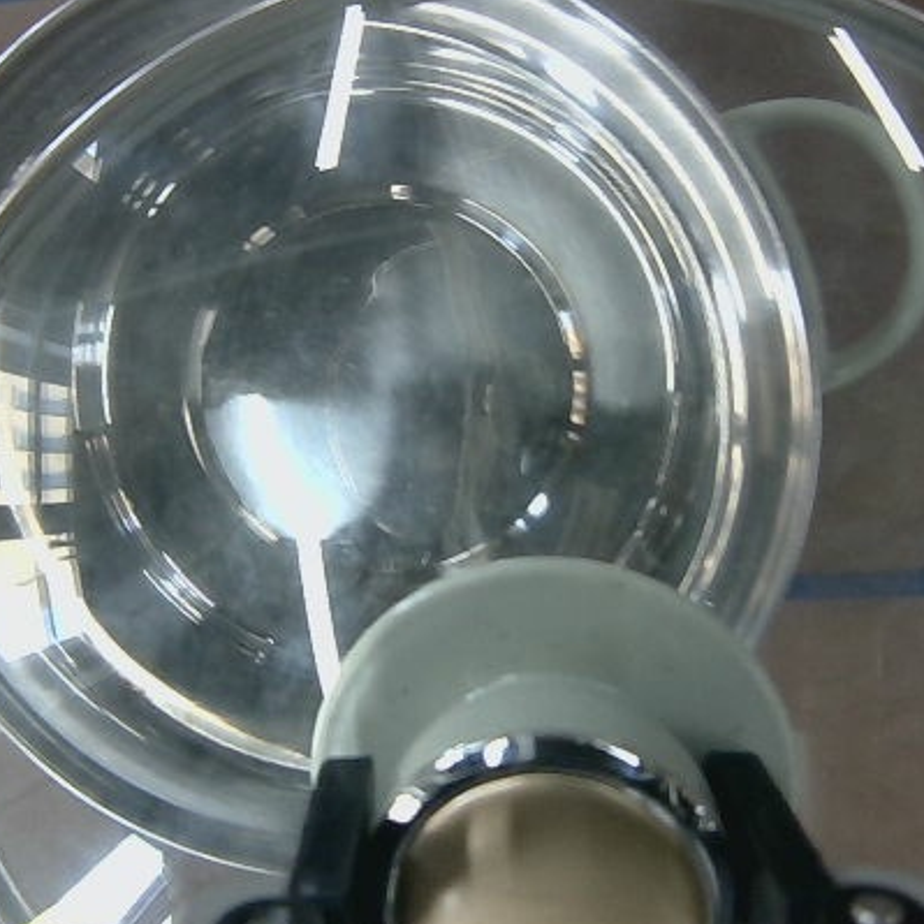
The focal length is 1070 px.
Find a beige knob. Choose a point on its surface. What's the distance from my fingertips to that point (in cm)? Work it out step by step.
Where the fingertips would meet: at (538, 816), depth: about 16.0 cm
Beige knob: at (540, 874), depth: about 13.1 cm
Forward = object depth - fingertip depth = 13.1 - 16.0 = -2.9 cm
Right of the fingertips: about -0.2 cm
Down from the fingertips: about -0.4 cm
Straight-line distance = sqrt(forward^2 + right^2 + down^2) = sqrt((-2.9)^2 + (-0.2)^2 + (-0.4)^2) = 2.9 cm
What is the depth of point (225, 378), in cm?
26.0
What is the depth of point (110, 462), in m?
0.252
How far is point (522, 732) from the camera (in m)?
0.136
